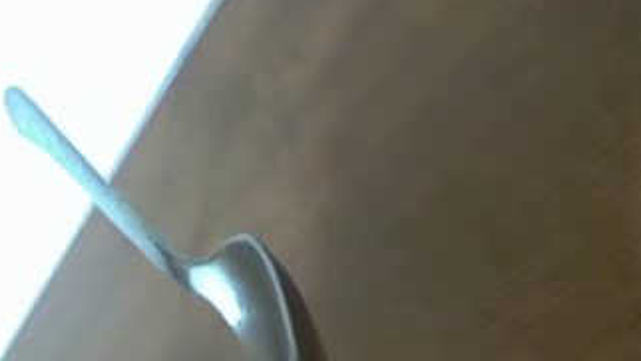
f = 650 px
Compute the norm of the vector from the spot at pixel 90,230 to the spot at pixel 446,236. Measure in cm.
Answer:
28.3
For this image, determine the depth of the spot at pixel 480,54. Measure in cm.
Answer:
18.3
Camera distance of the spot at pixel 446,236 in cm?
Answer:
18.1
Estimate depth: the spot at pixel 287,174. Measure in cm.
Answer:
24.6
